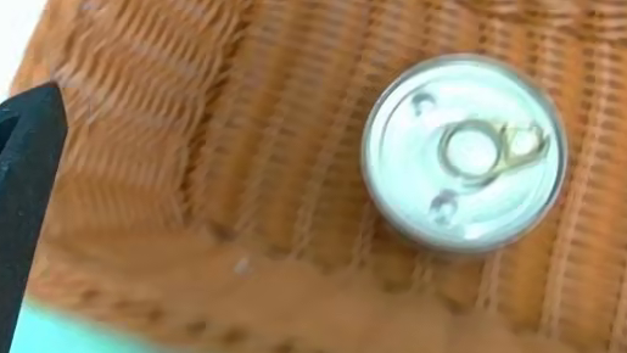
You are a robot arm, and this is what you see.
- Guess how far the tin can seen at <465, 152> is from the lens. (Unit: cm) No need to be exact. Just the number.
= 27
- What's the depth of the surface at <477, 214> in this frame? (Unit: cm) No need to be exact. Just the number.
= 26
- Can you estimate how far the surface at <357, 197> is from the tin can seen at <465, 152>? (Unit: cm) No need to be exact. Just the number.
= 5
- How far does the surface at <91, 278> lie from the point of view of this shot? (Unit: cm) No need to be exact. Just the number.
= 22
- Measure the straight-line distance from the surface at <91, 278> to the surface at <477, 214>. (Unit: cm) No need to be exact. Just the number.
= 12
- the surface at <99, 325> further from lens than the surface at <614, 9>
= no
